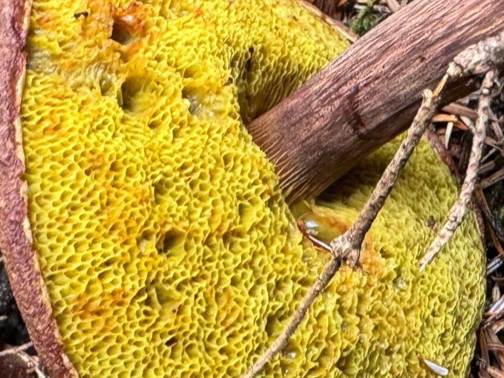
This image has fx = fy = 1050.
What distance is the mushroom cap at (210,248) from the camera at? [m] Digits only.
0.161
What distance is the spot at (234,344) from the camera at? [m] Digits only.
0.161
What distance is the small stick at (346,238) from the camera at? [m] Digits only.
0.134
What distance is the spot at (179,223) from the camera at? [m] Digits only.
0.157
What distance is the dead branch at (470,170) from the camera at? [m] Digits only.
0.131
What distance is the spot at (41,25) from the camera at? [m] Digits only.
0.156
